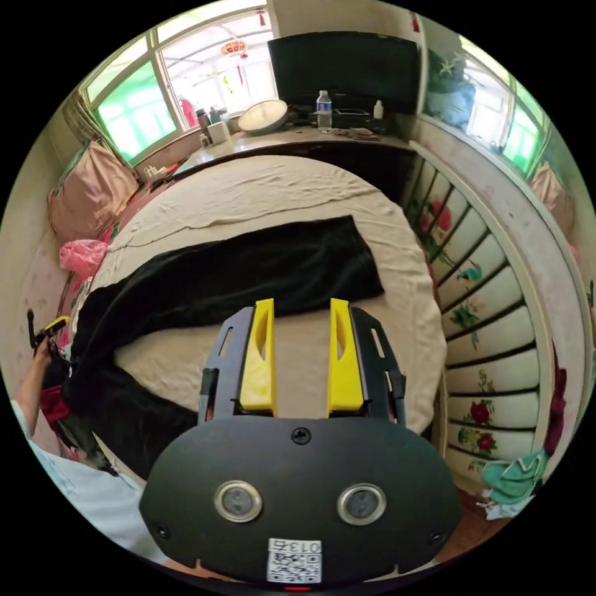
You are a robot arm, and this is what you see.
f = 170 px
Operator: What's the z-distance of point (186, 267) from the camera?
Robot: 37.2 centimetres
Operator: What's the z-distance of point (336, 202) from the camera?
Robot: 44.2 centimetres
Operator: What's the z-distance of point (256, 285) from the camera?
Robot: 34.2 centimetres
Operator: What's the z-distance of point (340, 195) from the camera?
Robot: 45.3 centimetres
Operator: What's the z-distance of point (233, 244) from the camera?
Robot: 37.7 centimetres
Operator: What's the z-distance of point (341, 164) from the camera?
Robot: 75.5 centimetres
